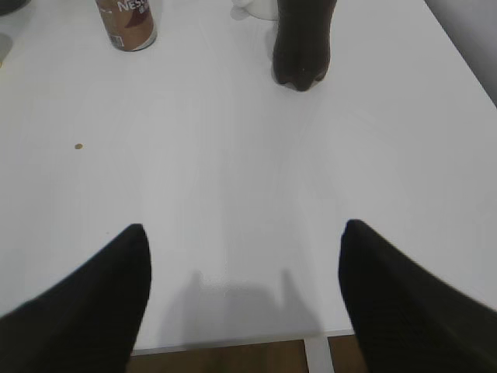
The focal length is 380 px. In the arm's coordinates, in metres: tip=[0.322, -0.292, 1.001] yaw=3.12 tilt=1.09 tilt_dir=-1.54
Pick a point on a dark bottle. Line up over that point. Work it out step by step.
Dark bottle: pixel (303, 43)
Going straight down, the gripper lands at: (266, 367)
Gap right in the picture ~ 0.049 m
Gap up in the picture ~ 0.255 m
Picture right, in the arm's axes = (cos(yaw), sin(yaw)) = (cos(3.12), sin(3.12)) = (-1.000, 0.022)
Picture up, in the arm's axes = (-sin(yaw), cos(yaw)) = (-0.022, -1.000)
Move = gap right * picture right + gap up * picture up = 0.049 * (-1.000, 0.022) + 0.255 * (-0.022, -1.000) = (-0.055, -0.254) m
Goal = tip + move = (0.322, -0.292) + (-0.055, -0.254) = (0.267, -0.546) m
Length of the move = sqrt((-0.055)**2 + (-0.254)**2) = 0.260 m
Lined up before the move (within 0.02 m)? 0.260 >= 0.02, so no
